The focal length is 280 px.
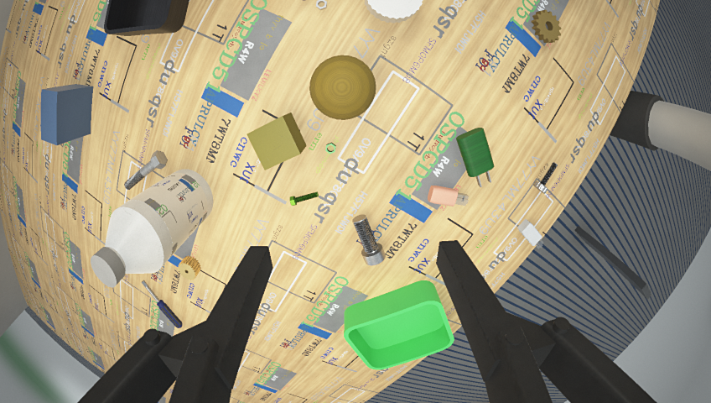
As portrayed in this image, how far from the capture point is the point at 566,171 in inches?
11.24

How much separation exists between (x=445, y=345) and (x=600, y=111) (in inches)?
15.36

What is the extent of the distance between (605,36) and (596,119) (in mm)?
119

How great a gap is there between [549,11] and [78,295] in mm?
955

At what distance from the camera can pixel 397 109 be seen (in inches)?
10.19

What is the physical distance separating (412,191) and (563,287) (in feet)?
5.995

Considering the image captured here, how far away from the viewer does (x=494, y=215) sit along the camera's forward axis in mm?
306

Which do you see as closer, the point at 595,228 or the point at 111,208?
the point at 111,208

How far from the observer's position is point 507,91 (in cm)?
25.0

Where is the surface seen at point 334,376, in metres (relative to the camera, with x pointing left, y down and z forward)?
(0.038, 0.312, 0.426)

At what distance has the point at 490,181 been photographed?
0.912 feet

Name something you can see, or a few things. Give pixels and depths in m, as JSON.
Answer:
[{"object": "bottle", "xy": [153, 227], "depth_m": 0.184}, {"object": "plug", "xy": [446, 196], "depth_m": 0.282}, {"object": "nut", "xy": [328, 150], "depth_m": 0.270}, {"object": "ball", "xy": [342, 87], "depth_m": 0.197}, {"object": "cube", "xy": [277, 141], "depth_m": 0.232}, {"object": "bolt", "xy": [303, 198], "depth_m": 0.286}]

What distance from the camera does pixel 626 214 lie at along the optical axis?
122.5 centimetres

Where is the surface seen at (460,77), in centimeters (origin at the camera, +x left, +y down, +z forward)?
(-10.6, -12.4, 24.6)

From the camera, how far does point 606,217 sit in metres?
1.226

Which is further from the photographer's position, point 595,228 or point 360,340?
point 595,228

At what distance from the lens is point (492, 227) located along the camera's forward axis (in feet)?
1.026

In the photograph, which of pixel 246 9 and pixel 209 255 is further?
pixel 209 255
